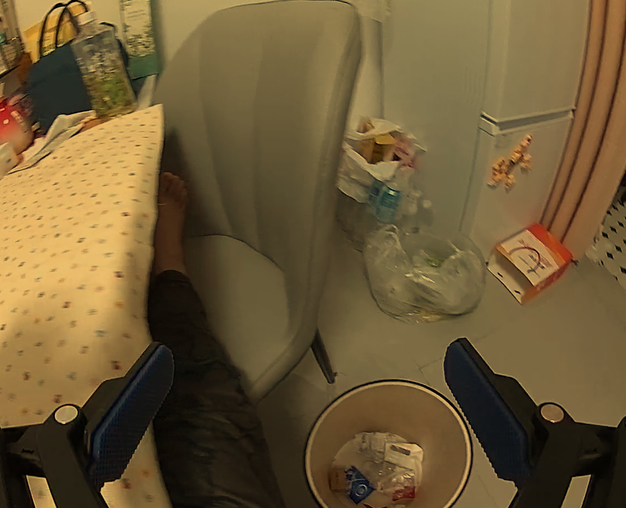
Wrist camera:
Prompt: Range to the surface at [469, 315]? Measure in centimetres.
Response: 101.8 cm

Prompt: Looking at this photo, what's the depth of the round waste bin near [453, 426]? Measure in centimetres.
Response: 44.6 cm

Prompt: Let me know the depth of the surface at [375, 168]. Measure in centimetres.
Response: 99.0 cm

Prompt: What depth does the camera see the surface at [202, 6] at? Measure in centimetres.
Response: 77.4 cm

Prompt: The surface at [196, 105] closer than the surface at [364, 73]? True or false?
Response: True

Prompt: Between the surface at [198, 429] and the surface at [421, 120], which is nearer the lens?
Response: The surface at [198, 429]

